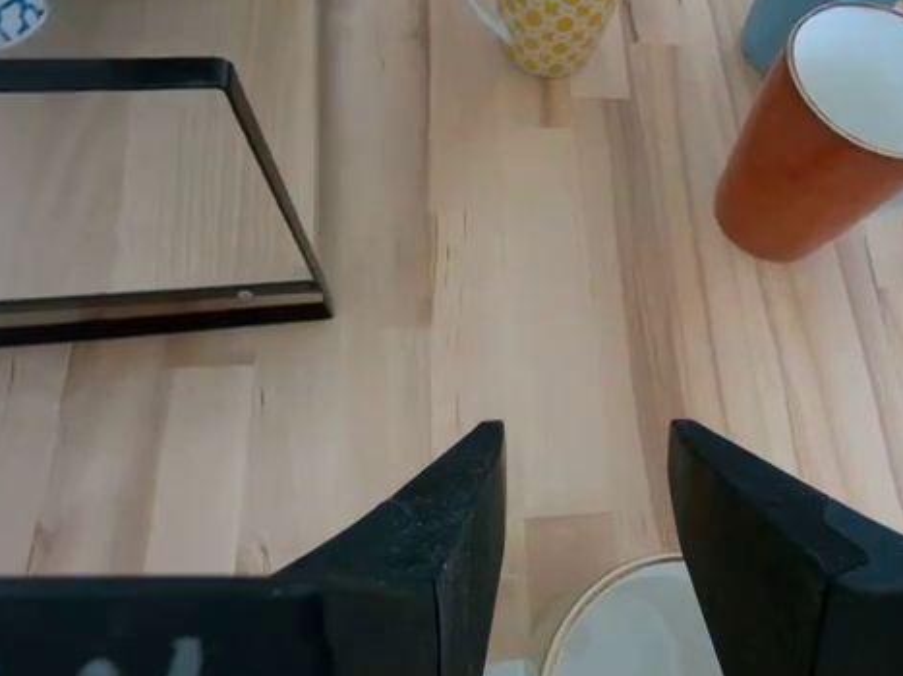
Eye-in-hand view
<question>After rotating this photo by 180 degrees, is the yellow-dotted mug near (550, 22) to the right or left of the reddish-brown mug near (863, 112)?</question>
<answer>Right.</answer>
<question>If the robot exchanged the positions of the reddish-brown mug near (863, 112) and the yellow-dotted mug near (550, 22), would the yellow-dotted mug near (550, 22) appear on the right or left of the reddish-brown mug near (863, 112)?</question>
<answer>Right.</answer>
